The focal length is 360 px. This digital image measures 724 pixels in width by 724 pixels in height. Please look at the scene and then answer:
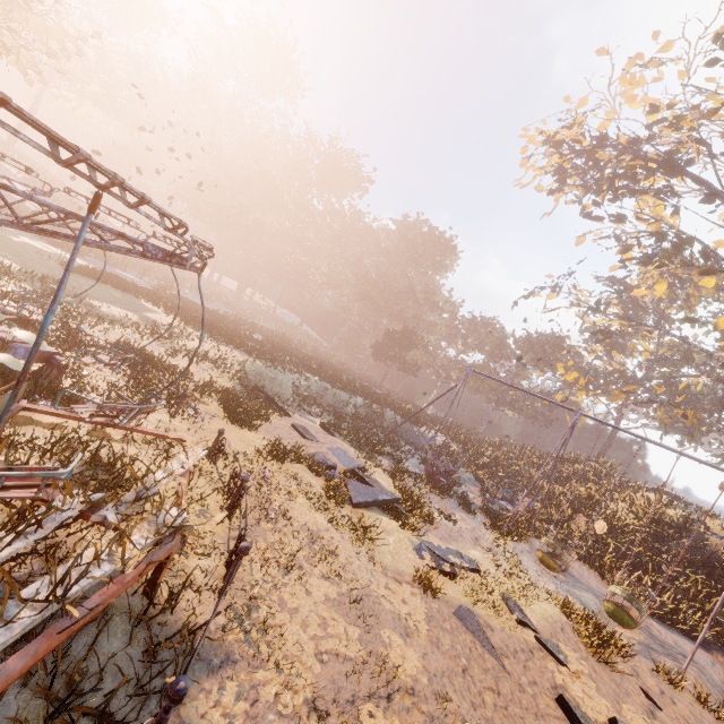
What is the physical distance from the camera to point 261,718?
3602 mm

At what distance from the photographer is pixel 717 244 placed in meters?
21.3

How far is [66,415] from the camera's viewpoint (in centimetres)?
584

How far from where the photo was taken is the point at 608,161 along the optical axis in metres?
22.6

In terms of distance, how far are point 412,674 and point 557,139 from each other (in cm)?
2676

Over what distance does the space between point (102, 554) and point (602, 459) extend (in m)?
34.3

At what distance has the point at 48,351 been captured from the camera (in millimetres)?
7781

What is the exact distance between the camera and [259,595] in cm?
511

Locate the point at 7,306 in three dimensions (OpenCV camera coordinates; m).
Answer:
(-8.87, -1.40, 9.05)

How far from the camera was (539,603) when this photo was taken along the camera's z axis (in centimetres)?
1032

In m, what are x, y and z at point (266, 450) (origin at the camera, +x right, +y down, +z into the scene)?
(-2.64, 2.46, 10.02)

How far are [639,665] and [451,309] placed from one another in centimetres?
5342

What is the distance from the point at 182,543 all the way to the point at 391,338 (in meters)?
39.3

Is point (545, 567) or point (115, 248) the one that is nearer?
point (115, 248)

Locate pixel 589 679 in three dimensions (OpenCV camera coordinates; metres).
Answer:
(4.94, 6.87, 7.84)

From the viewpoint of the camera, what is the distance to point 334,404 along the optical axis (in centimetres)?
2439

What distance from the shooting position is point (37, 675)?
3137mm

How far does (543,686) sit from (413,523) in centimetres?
459

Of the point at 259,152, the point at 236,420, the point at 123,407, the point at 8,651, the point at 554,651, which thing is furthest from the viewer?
the point at 259,152

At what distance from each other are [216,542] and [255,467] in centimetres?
325

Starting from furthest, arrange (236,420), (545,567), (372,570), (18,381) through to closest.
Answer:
(545,567)
(236,420)
(372,570)
(18,381)

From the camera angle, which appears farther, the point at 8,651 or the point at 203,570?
the point at 203,570

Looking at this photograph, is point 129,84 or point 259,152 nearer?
point 129,84
